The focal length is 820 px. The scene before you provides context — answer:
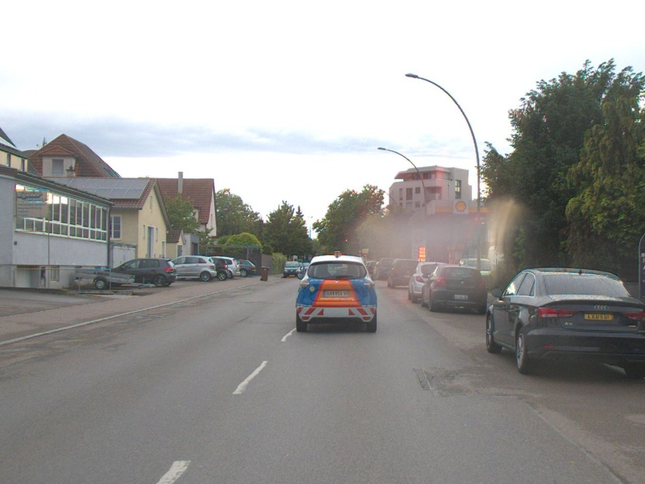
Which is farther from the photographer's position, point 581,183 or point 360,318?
point 581,183

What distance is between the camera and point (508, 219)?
2549 cm

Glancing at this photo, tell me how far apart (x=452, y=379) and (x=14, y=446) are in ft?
17.6

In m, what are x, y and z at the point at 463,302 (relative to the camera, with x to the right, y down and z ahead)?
(4.17, 1.68, 23.83)

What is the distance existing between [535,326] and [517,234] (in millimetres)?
20722

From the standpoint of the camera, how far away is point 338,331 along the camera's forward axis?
16.8 metres

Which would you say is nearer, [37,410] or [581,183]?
[37,410]

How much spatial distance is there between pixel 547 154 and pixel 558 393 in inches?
690

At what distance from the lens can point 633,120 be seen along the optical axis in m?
21.2

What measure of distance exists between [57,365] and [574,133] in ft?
57.4

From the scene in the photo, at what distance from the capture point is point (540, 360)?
10868mm

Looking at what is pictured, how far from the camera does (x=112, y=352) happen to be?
14002 mm

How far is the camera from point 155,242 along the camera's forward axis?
58.0 meters

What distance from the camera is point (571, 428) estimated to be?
726cm

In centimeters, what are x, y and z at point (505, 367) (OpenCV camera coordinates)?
(254, 167, 1122)

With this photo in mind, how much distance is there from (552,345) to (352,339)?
555cm

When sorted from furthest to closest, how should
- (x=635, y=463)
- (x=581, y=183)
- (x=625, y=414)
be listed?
(x=581, y=183)
(x=625, y=414)
(x=635, y=463)

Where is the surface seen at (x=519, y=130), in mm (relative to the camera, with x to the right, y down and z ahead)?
(6443, -3487, 26402)

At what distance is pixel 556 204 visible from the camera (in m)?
23.9

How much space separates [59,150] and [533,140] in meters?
57.5

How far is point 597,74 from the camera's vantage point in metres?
26.5

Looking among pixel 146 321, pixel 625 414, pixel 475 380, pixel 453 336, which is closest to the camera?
pixel 625 414
